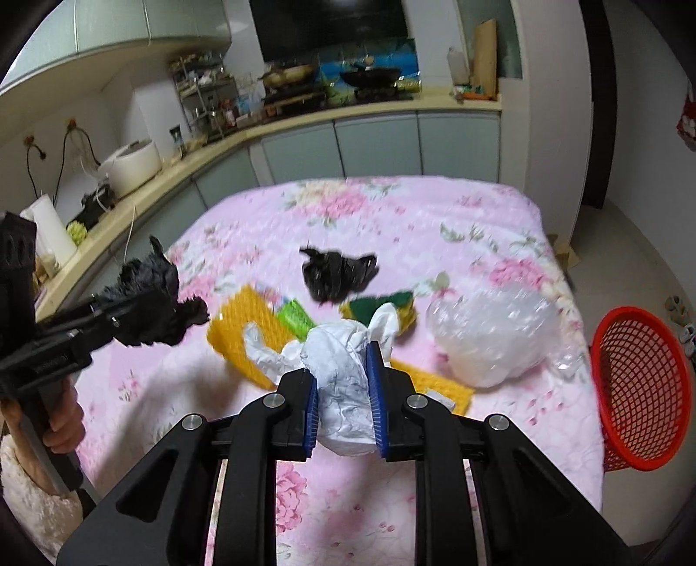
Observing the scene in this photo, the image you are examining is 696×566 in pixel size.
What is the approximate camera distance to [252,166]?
3.916ft

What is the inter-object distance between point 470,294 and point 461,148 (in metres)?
1.053

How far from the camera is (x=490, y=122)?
88.1 cm

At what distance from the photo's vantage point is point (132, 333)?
128 mm

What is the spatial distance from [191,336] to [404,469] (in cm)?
27.3

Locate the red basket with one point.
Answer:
[639, 387]

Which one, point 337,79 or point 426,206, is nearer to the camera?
point 426,206

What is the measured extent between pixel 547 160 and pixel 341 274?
0.995 meters

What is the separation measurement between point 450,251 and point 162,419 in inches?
14.69

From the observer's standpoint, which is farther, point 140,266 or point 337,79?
point 337,79

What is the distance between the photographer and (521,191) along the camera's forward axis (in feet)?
2.790

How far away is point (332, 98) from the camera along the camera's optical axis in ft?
4.419

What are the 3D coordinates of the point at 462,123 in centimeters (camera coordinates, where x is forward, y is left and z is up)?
(92.1, -50.5, 70.0)

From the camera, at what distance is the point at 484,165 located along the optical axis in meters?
1.036

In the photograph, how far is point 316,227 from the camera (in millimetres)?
397

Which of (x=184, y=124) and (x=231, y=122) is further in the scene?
(x=231, y=122)

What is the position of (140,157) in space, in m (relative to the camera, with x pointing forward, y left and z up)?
(0.783, 0.863, 0.541)

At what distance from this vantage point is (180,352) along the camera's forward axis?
0.877 feet
